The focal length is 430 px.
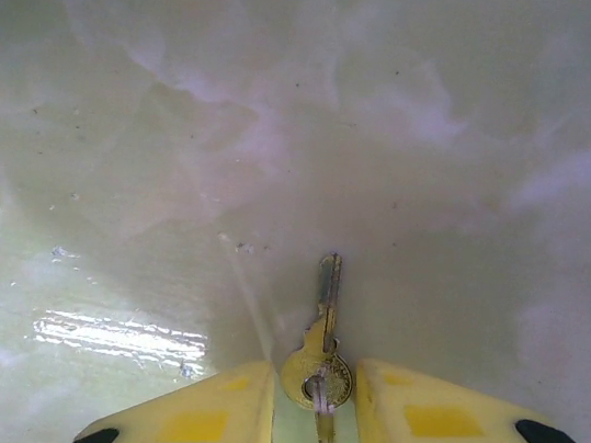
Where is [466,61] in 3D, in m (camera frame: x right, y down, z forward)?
(0.035, -0.033, 0.086)

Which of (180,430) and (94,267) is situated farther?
(94,267)

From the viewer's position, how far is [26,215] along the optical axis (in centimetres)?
9.7

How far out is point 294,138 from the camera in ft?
0.297

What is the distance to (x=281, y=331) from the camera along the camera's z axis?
0.310ft

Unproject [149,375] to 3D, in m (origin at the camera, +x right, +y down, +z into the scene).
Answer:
(-0.033, 0.035, 0.098)

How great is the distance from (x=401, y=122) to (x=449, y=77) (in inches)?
0.52

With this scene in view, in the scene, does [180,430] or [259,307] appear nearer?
[180,430]

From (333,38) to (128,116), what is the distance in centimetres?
4.7

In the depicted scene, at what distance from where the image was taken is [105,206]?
95 mm

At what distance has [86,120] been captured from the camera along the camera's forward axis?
0.094 meters

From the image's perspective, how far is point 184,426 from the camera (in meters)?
0.073

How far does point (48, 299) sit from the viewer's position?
0.099m

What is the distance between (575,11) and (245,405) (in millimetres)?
99

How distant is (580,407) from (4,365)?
0.129 metres

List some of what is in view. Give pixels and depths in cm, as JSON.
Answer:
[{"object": "pale green mottled tabletop", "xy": [118, 113], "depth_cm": 9.3}, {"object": "small slim metal key", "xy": [330, 294], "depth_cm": 9.2}]

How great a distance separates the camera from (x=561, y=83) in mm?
85
